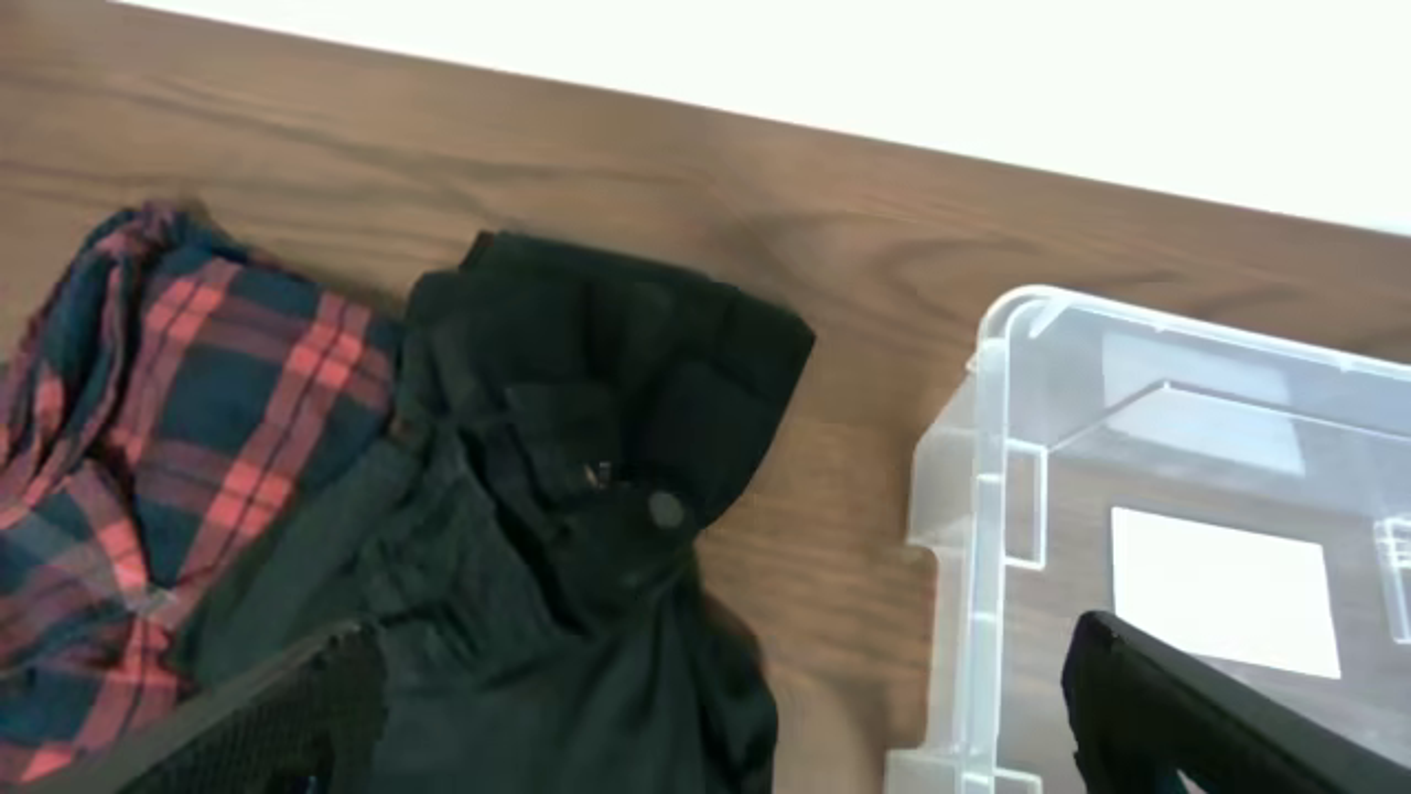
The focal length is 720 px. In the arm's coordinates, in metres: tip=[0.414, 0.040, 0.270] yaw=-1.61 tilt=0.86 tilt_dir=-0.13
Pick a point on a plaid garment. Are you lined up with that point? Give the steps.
Plaid garment: at (199, 387)
Going straight down, the gripper lands at: (648, 684)
Error right in the image: about -0.223 m
Error up in the image: about 0.131 m
Image right, in the arm's axes = (cos(yaw), sin(yaw)) = (cos(-1.61), sin(-1.61)) = (-0.039, -0.999)
Image up, in the arm's axes = (-sin(yaw), cos(yaw)) = (0.999, -0.039)
Move = error right * image right + error up * image up = -0.223 * (-0.039, -0.999) + 0.131 * (0.999, -0.039) = (0.140, 0.218) m
New position = tip + move = (0.414, 0.040) + (0.140, 0.218) = (0.554, 0.258) m
Distance to move = sqrt(0.140^2 + 0.218^2) = 0.259 m
Lined up (within 0.02 m)? 0.259 >= 0.02, so no
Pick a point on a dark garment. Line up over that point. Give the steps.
Dark garment: at (600, 376)
Going straight down, the gripper lands at: (648, 684)
Error right in the image: about -0.029 m
Error up in the image: about 0.140 m
Image right, in the arm's axes = (cos(yaw), sin(yaw)) = (cos(-1.61), sin(-1.61)) = (-0.039, -0.999)
Image up, in the arm's axes = (-sin(yaw), cos(yaw)) = (0.999, -0.039)
Move = error right * image right + error up * image up = -0.029 * (-0.039, -0.999) + 0.140 * (0.999, -0.039) = (0.141, 0.024) m
New position = tip + move = (0.414, 0.040) + (0.141, 0.024) = (0.555, 0.064) m
Distance to move = sqrt(0.141^2 + 0.024^2) = 0.143 m
Lined up before the move (within 0.02 m)? 0.143 >= 0.02, so no
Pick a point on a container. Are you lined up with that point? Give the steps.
Container: at (1162, 470)
Going straight down, the gripper lands at: (648, 684)
Error right in the image: about 0.288 m
Error up in the image: about 0.114 m
Image right, in the arm's axes = (cos(yaw), sin(yaw)) = (cos(-1.61), sin(-1.61)) = (-0.039, -0.999)
Image up, in the arm's axes = (-sin(yaw), cos(yaw)) = (0.999, -0.039)
Move = error right * image right + error up * image up = 0.288 * (-0.039, -0.999) + 0.114 * (0.999, -0.039) = (0.103, -0.292) m
New position = tip + move = (0.414, 0.040) + (0.103, -0.292) = (0.517, -0.252) m
Distance to move = sqrt(0.103^2 + (-0.292)^2) = 0.310 m
Lined up (within 0.02 m)? 0.310 >= 0.02, so no
